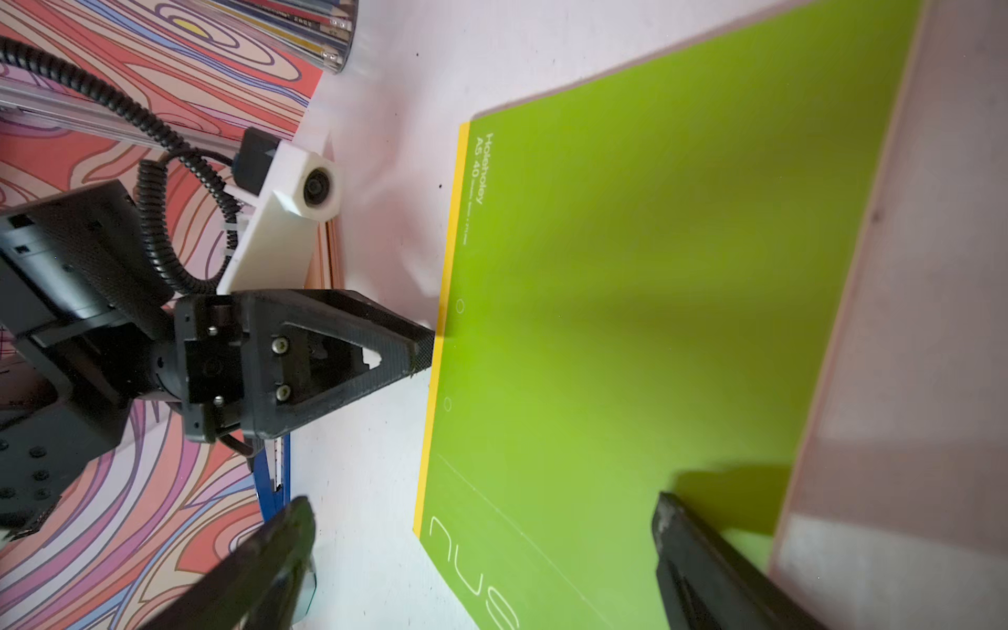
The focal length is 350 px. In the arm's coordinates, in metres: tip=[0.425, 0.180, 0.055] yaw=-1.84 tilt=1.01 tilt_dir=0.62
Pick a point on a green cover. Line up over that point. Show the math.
Green cover: pixel (663, 195)
Spot straight below the gripper: (586, 482)
Gap right in the picture ~ 0.032 m
Gap up in the picture ~ 0.084 m
Picture right, in the arm's axes = (cos(yaw), sin(yaw)) = (cos(-1.84), sin(-1.84)) = (-0.266, -0.964)
Picture up, in the arm's axes = (-sin(yaw), cos(yaw)) = (0.964, -0.266)
Move = gap right * picture right + gap up * picture up = 0.032 * (-0.266, -0.964) + 0.084 * (0.964, -0.266) = (0.072, -0.053) m
Target = tip + move = (0.425, 0.180) + (0.072, -0.053) = (0.497, 0.127) m
Distance to move = sqrt(0.072**2 + (-0.053)**2) = 0.089 m
Already lined up (within 0.02 m)? 0.089 >= 0.02, so no
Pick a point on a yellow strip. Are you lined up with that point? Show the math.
Yellow strip: pixel (463, 132)
Spot straight below the gripper: (586, 482)
Gap right in the picture ~ -0.069 m
Gap up in the picture ~ 0.148 m
Picture right, in the arm's axes = (cos(yaw), sin(yaw)) = (cos(-1.84), sin(-1.84)) = (-0.266, -0.964)
Picture up, in the arm's axes = (-sin(yaw), cos(yaw)) = (0.964, -0.266)
Move = gap right * picture right + gap up * picture up = -0.069 * (-0.266, -0.964) + 0.148 * (0.964, -0.266) = (0.161, 0.027) m
Target = tip + move = (0.425, 0.180) + (0.161, 0.027) = (0.586, 0.207) m
Distance to move = sqrt(0.161**2 + 0.027**2) = 0.163 m
Lined up (within 0.02 m)? 0.163 >= 0.02, so no
